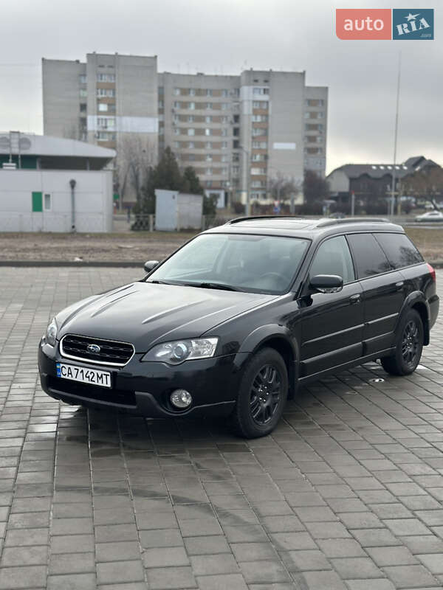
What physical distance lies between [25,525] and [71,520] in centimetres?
25

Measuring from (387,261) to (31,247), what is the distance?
71.7 ft

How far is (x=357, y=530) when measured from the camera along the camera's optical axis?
3.89m

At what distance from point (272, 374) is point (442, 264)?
17.4 meters

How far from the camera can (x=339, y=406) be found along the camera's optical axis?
636cm

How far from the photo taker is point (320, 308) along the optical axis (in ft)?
19.7

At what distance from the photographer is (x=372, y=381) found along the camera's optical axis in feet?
24.0

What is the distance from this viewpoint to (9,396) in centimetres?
649

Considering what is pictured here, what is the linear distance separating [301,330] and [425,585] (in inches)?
106

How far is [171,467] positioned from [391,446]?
1689mm

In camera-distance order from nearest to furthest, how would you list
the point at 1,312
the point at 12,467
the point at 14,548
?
1. the point at 14,548
2. the point at 12,467
3. the point at 1,312

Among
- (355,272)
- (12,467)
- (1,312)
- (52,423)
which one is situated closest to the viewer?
(12,467)

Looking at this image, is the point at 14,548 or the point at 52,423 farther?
the point at 52,423

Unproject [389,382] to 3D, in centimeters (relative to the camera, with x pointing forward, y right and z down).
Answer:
(730, 171, 89)

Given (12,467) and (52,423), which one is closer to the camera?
(12,467)

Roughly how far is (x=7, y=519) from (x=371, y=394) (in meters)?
3.86

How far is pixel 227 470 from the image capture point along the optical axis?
4.75 meters

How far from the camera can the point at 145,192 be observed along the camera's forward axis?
42625mm

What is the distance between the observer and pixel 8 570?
339 centimetres

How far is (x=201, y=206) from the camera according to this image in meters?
40.8

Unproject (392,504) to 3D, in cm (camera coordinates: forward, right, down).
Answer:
(426, 102, 125)

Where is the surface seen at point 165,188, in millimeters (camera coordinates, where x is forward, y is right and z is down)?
(44000, -3426, -6557)

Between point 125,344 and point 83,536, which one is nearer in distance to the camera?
point 83,536
